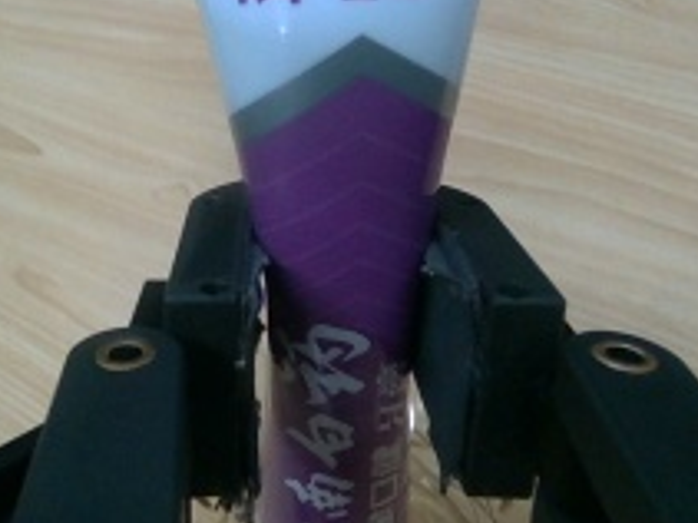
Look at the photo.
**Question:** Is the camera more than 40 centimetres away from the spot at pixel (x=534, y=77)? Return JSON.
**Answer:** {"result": false}

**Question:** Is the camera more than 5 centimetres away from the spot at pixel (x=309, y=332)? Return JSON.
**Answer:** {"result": true}

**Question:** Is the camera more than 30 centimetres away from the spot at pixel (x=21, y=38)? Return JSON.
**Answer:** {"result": true}

